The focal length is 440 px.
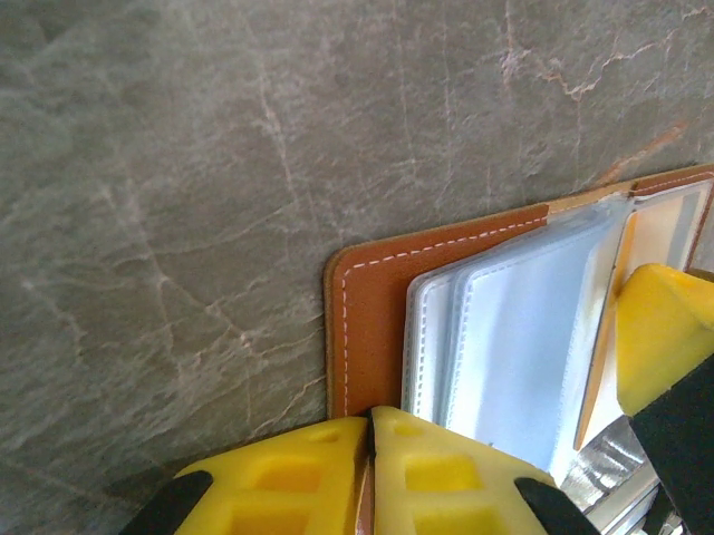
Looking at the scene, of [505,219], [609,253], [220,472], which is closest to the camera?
[220,472]

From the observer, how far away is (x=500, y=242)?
0.096 m

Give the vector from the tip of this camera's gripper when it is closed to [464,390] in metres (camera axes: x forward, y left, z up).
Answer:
(0.003, -0.024, 0.008)

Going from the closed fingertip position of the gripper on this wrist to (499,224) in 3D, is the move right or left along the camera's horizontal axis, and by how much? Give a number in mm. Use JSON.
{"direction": "right", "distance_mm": 31}

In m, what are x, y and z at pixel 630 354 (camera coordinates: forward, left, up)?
(0.118, -0.076, -0.023)

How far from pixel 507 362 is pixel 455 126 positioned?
56mm

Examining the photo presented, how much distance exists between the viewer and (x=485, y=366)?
0.098 m

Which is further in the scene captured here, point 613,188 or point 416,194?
point 613,188

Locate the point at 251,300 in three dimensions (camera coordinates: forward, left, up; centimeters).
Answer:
(7.0, 1.6, -0.5)

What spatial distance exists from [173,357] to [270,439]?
0.91 inches

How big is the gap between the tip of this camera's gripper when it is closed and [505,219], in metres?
0.056

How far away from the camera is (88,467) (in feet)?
0.209

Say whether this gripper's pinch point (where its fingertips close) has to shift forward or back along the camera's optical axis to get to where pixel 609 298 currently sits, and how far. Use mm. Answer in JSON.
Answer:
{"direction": "forward", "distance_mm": 35}

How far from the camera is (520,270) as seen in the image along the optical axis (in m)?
0.094

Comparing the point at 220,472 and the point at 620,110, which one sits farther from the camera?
the point at 620,110

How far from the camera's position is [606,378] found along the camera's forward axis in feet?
0.492

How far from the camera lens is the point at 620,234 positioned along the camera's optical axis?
0.394ft

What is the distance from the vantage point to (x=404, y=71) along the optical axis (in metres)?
0.071

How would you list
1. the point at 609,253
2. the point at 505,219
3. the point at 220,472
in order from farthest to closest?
1. the point at 609,253
2. the point at 505,219
3. the point at 220,472

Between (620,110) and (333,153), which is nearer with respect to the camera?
(333,153)

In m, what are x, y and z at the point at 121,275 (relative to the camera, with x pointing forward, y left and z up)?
(0.057, 0.030, -0.001)

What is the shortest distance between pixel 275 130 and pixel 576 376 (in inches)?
4.61

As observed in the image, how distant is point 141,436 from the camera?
0.067 meters

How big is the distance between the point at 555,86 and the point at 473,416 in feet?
0.250

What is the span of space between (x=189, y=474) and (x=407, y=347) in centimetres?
4.4

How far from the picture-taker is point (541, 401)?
0.122m
